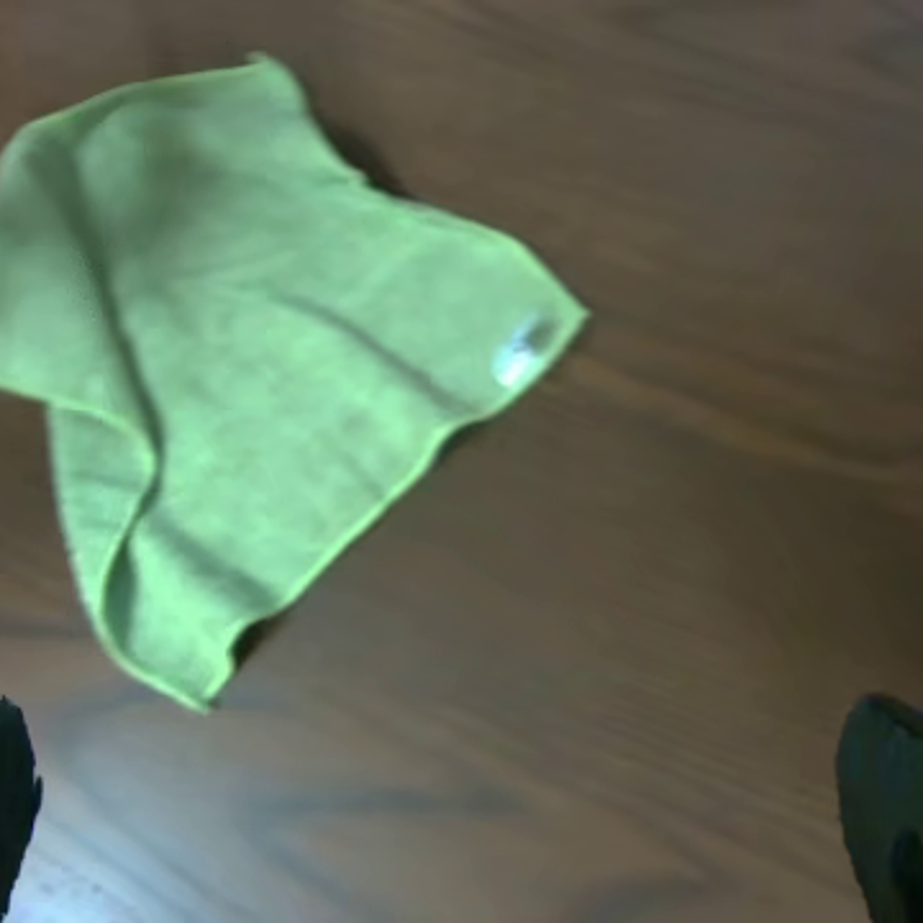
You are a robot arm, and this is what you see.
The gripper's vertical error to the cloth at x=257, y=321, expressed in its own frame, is 0.04 metres down.
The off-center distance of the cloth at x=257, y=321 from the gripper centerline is 0.09 metres to the left.
